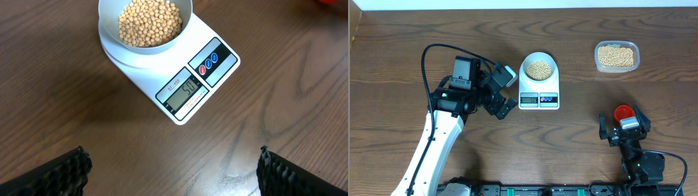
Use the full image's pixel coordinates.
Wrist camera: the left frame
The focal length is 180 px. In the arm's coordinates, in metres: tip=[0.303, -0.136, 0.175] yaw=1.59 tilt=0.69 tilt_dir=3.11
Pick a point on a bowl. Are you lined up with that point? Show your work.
Bowl: at (145, 24)
Spot straight below the gripper: (169, 146)
Offset right in the picture: about -0.038 m
Offset up in the picture: about 0.170 m
Picture right, in the arm's axes = (cos(yaw), sin(yaw)) = (cos(1.59), sin(1.59)) = (-0.019, 1.000)
Picture up, in the arm's axes = (-sin(yaw), cos(yaw)) = (-1.000, -0.019)
Move = offset right * picture right + offset up * picture up = -0.038 * (-0.019, 1.000) + 0.170 * (-1.000, -0.019) = (-0.169, -0.041) m
New position = tip + move = (0.303, -0.136) + (-0.169, -0.041) = (0.134, -0.177) m
Length of the move = sqrt((-0.169)^2 + (-0.041)^2) = 0.174 m
Lined up (within 0.02 m)? 0.174 >= 0.02, so no
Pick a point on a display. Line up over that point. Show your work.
Display: at (187, 89)
Spot straight below the gripper: (169, 146)
Offset right in the picture: about 0.026 m
Offset up in the picture: about 0.087 m
Picture right, in the arm's axes = (cos(yaw), sin(yaw)) = (cos(1.59), sin(1.59)) = (-0.019, 1.000)
Picture up, in the arm's axes = (-sin(yaw), cos(yaw)) = (-1.000, -0.019)
Move = offset right * picture right + offset up * picture up = 0.026 * (-0.019, 1.000) + 0.087 * (-1.000, -0.019) = (-0.087, 0.024) m
New position = tip + move = (0.303, -0.136) + (-0.087, 0.024) = (0.216, -0.112) m
Length of the move = sqrt((-0.087)^2 + 0.024^2) = 0.090 m
Lined up before the move (within 0.02 m)? 0.090 >= 0.02, so no
